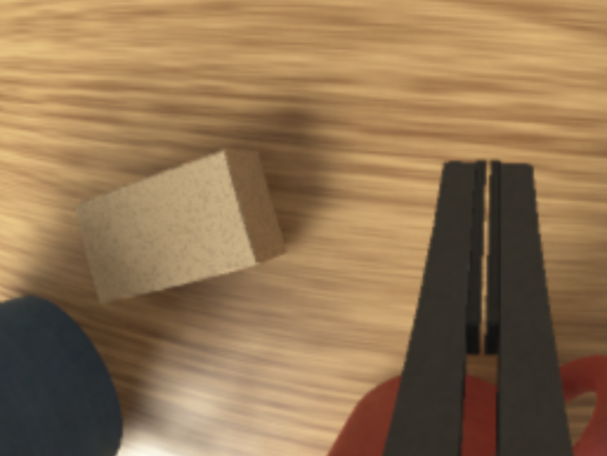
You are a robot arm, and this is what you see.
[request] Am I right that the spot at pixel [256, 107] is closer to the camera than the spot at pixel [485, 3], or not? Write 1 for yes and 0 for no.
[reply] 0
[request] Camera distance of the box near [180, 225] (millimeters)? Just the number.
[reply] 163
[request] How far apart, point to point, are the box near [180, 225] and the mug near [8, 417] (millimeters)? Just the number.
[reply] 91
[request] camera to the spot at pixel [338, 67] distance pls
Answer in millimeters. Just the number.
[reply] 165
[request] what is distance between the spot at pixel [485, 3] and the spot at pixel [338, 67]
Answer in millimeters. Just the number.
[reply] 51
